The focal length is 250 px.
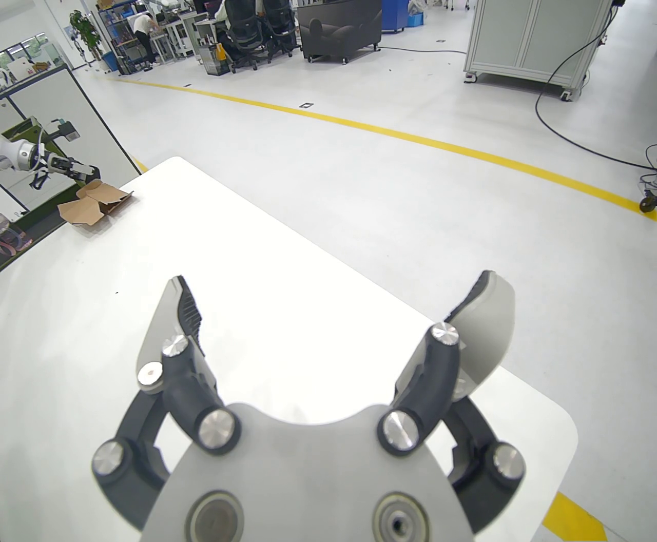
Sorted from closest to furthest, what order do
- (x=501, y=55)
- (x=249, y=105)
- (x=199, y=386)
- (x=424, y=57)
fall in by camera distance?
(x=199, y=386)
(x=501, y=55)
(x=249, y=105)
(x=424, y=57)

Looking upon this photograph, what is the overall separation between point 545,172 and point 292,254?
1737 mm

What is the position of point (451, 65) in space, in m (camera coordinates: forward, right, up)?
(2.628, 1.470, 2.185)

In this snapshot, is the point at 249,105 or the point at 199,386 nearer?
the point at 199,386

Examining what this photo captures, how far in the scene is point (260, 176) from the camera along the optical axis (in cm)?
166.9

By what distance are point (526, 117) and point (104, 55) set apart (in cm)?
622.5

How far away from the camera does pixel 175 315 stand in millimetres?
95

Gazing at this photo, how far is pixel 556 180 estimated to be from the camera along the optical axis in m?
1.302

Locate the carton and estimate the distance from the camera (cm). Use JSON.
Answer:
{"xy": [95, 202], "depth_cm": 56.7}

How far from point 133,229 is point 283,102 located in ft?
7.671

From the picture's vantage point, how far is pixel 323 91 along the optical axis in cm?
246.2

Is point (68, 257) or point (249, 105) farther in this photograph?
point (249, 105)

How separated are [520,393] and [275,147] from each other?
79.43 inches

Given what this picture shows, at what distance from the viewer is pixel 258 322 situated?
1.173 feet

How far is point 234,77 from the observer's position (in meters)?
3.137

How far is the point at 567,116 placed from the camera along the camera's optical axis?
68.14 inches

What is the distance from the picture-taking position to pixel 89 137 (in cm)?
121.9

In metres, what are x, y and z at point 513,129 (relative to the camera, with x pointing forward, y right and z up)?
(1.674, 1.386, 0.931)
